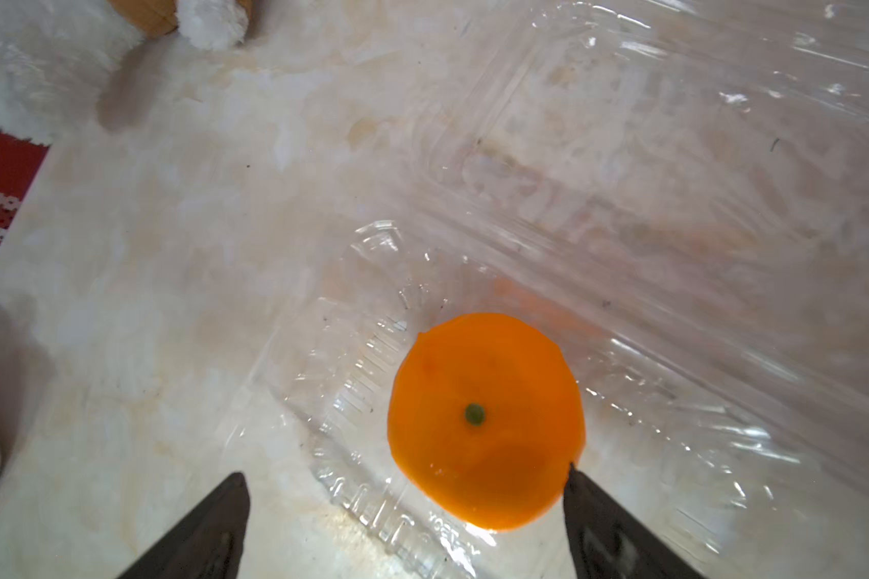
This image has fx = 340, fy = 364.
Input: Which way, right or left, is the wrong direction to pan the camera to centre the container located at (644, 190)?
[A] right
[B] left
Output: B
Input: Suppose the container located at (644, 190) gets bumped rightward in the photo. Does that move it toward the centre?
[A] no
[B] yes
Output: A
